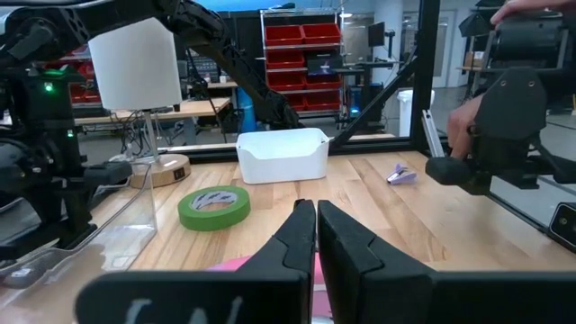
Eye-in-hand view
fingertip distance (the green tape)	15 in
